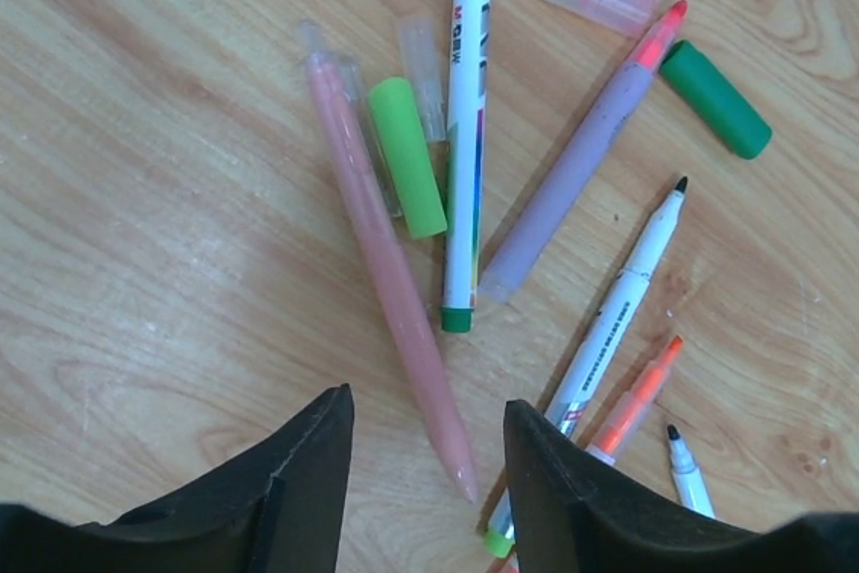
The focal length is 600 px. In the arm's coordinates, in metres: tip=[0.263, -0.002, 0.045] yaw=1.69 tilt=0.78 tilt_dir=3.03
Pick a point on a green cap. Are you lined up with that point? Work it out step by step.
Green cap: pixel (687, 70)
Going straight down, the gripper lands at: (404, 383)
Gap right in the picture: about 0.082 m
Gap up in the picture: about 0.095 m
Picture right, in the arm's axes = (cos(yaw), sin(yaw)) = (cos(1.69), sin(1.69)) = (-0.119, 0.993)
Picture up, in the arm's axes = (-sin(yaw), cos(yaw)) = (-0.993, -0.119)
Move = gap right * picture right + gap up * picture up = 0.082 * (-0.119, 0.993) + 0.095 * (-0.993, -0.119) = (-0.104, 0.070) m
Goal = tip + move = (0.263, -0.002) + (-0.104, 0.070) = (0.159, 0.068) m
Distance to move = sqrt((-0.104)^2 + 0.070^2) = 0.125 m
Lined up (within 0.02 m)? 0.125 >= 0.02, so no
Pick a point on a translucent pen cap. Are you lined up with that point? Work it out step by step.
Translucent pen cap: pixel (417, 47)
Going straight down, the gripper lands at: (404, 383)
Gap right in the picture: about 0.000 m
Gap up in the picture: about 0.096 m
Picture right, in the arm's axes = (cos(yaw), sin(yaw)) = (cos(1.69), sin(1.69)) = (-0.119, 0.993)
Picture up, in the arm's axes = (-sin(yaw), cos(yaw)) = (-0.993, -0.119)
Move = gap right * picture right + gap up * picture up = 0.000 * (-0.119, 0.993) + 0.096 * (-0.993, -0.119) = (-0.095, -0.011) m
Goal = tip + move = (0.263, -0.002) + (-0.095, -0.011) = (0.168, -0.013) m
Distance to move = sqrt((-0.095)^2 + (-0.011)^2) = 0.096 m
Lined up (within 0.02 m)? 0.096 >= 0.02, so no
